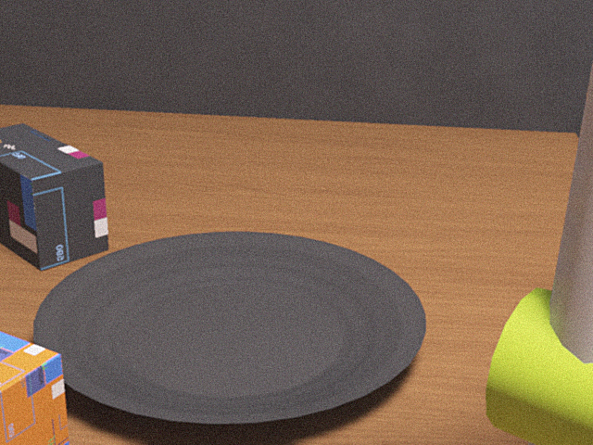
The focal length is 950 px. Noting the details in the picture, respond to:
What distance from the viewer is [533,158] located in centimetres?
99.9

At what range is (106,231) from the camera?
2.502 ft

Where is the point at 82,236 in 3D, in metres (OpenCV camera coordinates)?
(-0.168, 0.011, 0.749)

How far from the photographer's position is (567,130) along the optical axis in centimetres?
108.0

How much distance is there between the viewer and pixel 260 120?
1.10 meters

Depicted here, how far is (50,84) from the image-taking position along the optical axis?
44.21 inches

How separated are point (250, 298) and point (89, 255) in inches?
5.94

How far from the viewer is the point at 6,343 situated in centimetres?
49.4

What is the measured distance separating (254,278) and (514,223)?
259 mm

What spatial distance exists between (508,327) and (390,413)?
10.31 inches

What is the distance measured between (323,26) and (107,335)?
544mm

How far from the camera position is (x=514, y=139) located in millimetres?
1055

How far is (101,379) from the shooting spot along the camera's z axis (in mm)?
571

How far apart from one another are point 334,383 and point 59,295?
0.675 ft

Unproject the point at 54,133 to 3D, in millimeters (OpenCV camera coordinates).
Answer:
(-266, -98, 1045)

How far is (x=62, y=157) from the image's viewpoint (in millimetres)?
748

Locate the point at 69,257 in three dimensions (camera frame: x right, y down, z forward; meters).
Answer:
(-0.178, 0.027, 0.746)
